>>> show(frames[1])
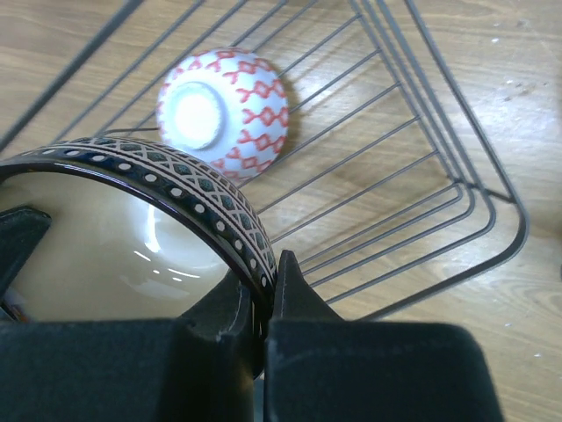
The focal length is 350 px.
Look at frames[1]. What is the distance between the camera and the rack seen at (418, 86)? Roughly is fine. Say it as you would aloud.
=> Two hundred eighty-two millimetres.
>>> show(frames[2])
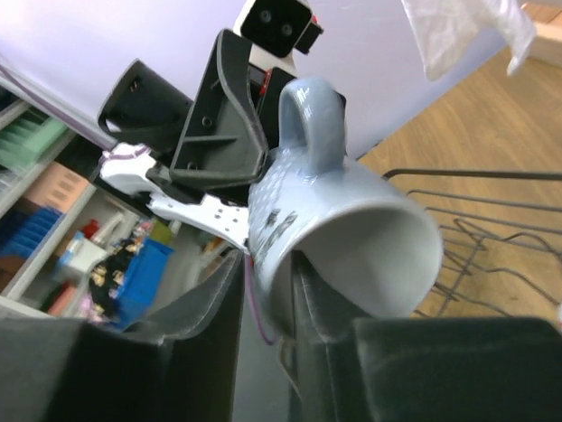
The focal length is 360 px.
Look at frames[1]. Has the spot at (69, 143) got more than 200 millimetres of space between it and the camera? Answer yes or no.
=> No.
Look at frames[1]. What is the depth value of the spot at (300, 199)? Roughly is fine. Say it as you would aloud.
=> Three hundred thirty-three millimetres.
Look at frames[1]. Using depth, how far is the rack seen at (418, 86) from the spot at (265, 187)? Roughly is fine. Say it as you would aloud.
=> One hundred sixty-two millimetres.
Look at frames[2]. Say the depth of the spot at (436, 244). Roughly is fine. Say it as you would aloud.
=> One hundred twenty-eight millimetres.
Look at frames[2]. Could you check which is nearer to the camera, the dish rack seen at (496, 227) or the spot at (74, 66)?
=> The dish rack seen at (496, 227).
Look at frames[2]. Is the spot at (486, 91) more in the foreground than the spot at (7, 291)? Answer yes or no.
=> Yes.
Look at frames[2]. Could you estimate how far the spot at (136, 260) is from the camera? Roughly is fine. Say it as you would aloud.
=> Two thousand one hundred twelve millimetres.
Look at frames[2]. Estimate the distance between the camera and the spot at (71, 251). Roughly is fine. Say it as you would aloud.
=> Two thousand fifty-nine millimetres.
